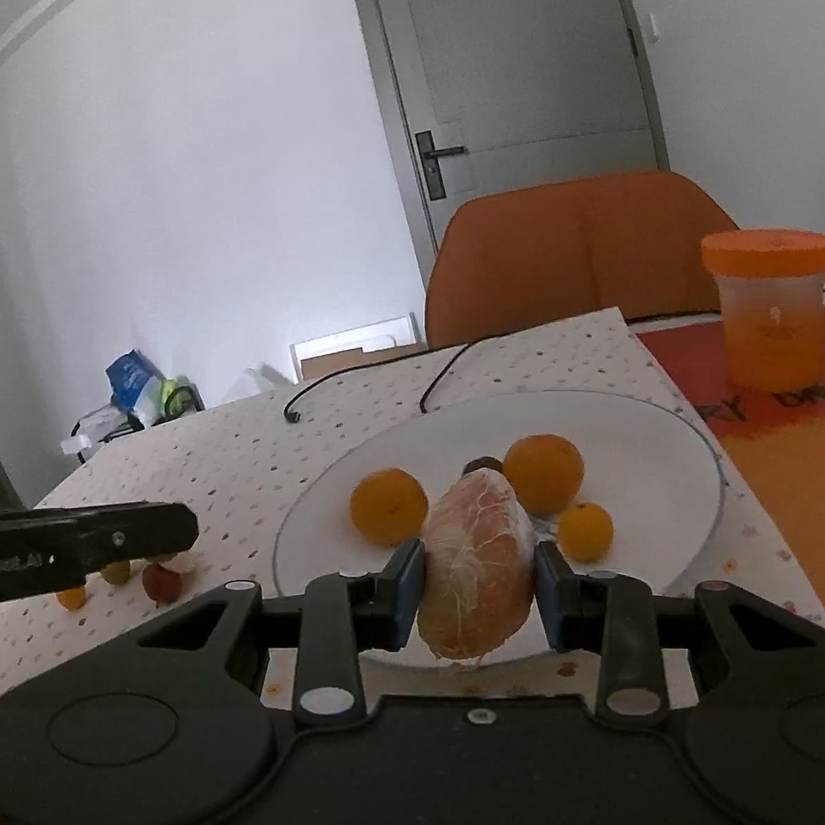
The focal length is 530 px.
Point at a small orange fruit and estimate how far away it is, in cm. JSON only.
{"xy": [387, 502], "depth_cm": 25.5}
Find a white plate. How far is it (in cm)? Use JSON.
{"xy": [655, 473], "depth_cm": 24.3}
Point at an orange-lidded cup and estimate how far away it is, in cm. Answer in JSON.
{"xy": [772, 274], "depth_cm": 29.3}
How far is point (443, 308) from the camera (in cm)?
68.6
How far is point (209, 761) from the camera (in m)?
0.041
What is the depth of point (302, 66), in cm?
137.3
